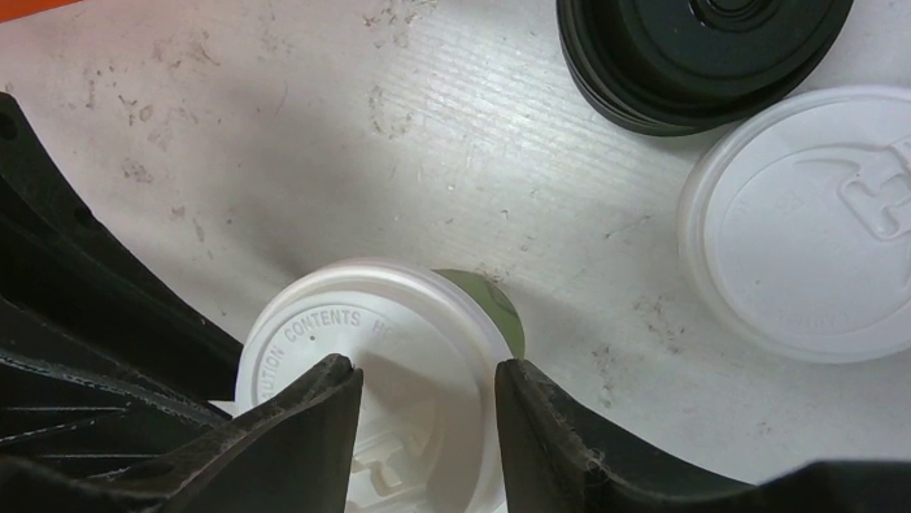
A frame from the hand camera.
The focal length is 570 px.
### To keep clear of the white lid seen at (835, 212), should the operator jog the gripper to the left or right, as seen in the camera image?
Left

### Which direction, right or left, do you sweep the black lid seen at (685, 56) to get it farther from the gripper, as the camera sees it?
Right

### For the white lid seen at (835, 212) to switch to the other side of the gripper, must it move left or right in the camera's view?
Left

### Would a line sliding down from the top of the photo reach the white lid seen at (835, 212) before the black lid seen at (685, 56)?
No

